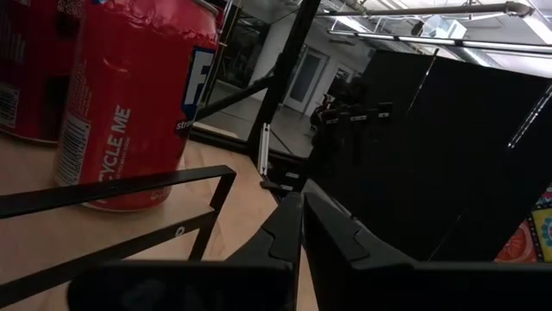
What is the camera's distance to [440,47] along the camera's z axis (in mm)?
4585

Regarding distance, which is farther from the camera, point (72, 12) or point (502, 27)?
point (502, 27)

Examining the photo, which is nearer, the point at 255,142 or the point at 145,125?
the point at 145,125

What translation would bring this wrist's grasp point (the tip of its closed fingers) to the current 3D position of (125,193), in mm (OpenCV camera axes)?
(-85, -2, 28)

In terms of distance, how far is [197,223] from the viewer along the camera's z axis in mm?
198

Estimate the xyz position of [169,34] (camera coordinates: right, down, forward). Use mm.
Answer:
(-53, -61, 137)

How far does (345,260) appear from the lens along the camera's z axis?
0.204 ft

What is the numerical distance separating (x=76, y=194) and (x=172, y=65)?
0.077m

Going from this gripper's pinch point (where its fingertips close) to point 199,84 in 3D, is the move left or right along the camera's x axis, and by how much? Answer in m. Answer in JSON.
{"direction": "left", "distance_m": 0.056}

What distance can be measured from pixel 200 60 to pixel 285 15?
210.07 inches

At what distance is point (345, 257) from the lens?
6.2 cm

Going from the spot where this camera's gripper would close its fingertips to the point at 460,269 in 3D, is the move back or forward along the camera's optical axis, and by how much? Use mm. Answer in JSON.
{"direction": "back", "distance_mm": 74}

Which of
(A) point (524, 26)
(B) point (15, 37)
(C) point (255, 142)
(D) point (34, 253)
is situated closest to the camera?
(D) point (34, 253)

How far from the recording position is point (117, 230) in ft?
0.497

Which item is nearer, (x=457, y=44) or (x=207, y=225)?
(x=207, y=225)

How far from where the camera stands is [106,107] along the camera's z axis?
0.140 meters

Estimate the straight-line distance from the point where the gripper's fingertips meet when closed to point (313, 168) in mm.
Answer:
839

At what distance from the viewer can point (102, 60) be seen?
5.23 inches

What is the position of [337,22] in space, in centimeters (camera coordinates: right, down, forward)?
(102.4, -230.9, 475.4)

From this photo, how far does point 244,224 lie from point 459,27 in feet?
17.090

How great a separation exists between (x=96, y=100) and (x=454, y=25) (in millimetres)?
5437

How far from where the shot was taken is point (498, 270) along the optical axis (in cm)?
3.5

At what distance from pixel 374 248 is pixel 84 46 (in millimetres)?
156

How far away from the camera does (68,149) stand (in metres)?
0.150

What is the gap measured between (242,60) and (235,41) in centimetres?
35.9

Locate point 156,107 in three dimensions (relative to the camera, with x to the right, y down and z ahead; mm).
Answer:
(-65, -27, 149)

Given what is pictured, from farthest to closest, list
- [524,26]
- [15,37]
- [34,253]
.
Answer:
1. [524,26]
2. [15,37]
3. [34,253]
